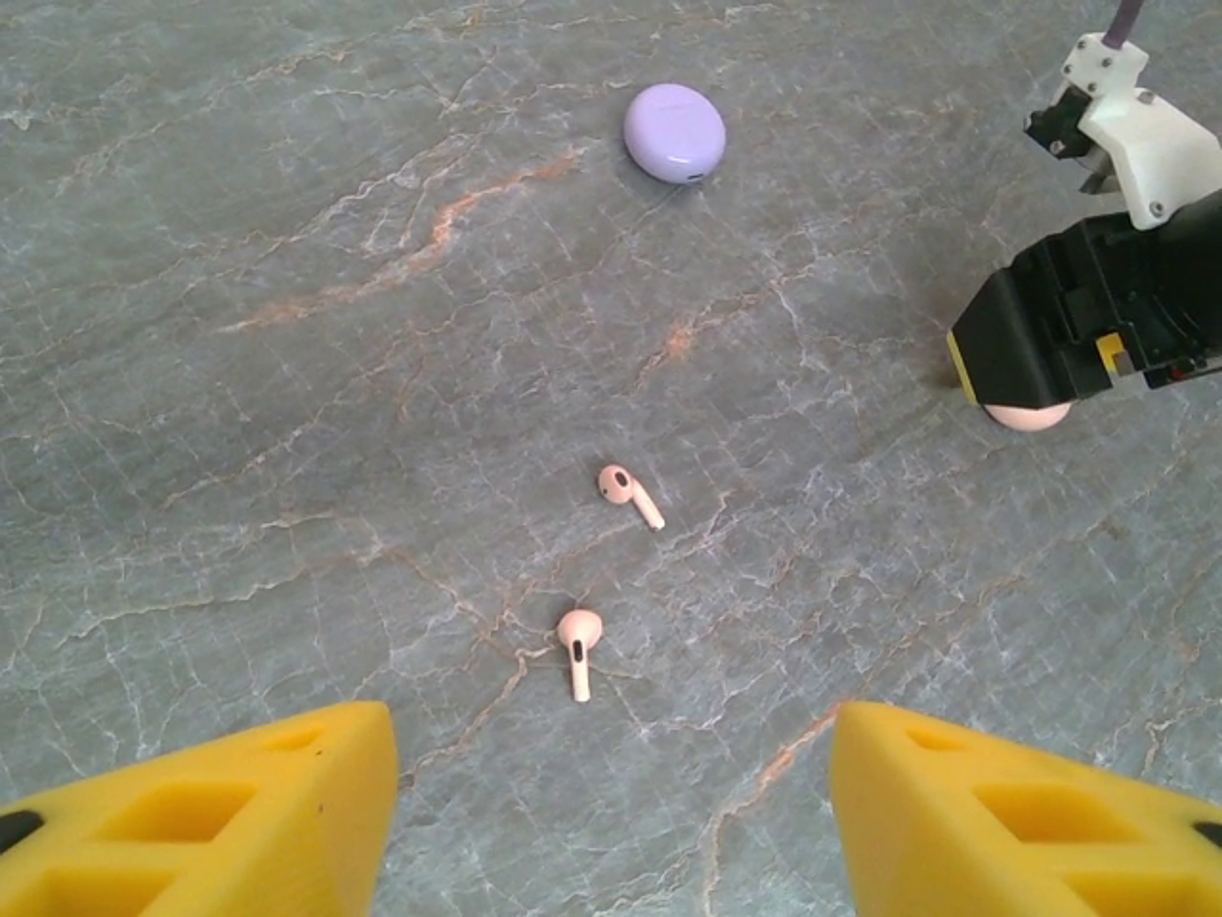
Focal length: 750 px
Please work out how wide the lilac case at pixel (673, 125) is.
~4.8 cm.
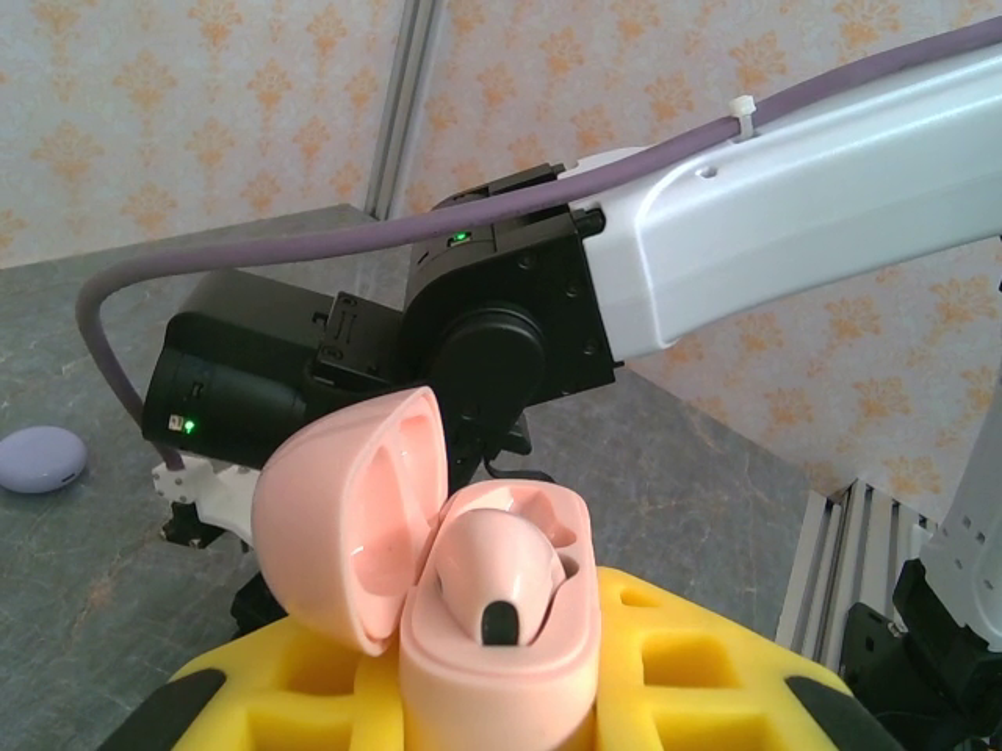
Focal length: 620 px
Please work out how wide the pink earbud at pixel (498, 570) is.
~1.3 cm.
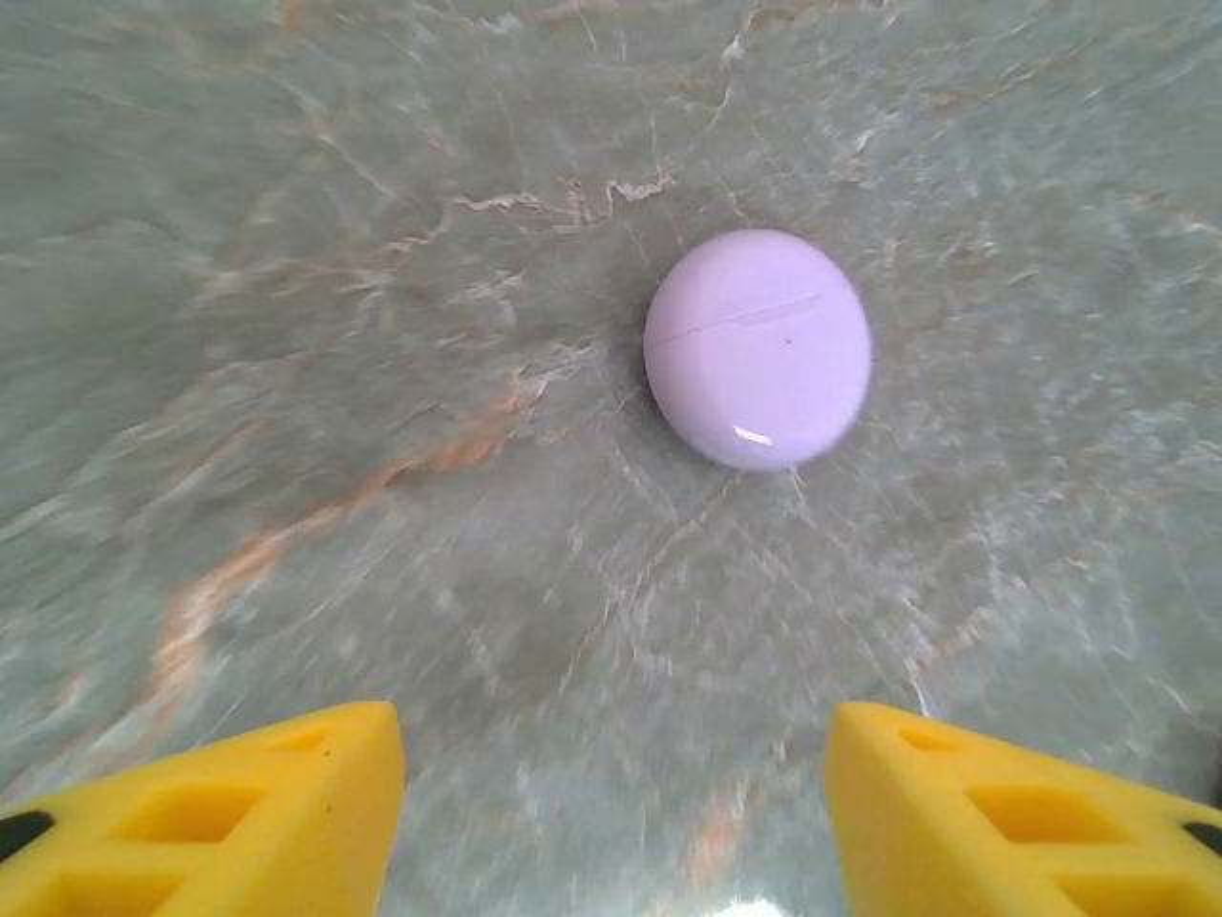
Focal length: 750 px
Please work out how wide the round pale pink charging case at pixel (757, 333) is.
~4.7 cm.
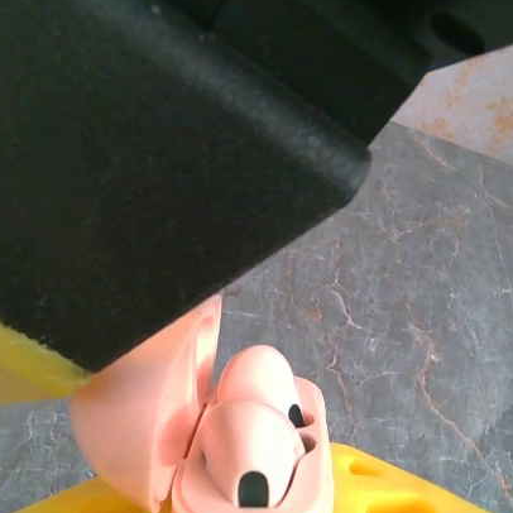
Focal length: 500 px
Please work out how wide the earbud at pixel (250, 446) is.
~1.3 cm.
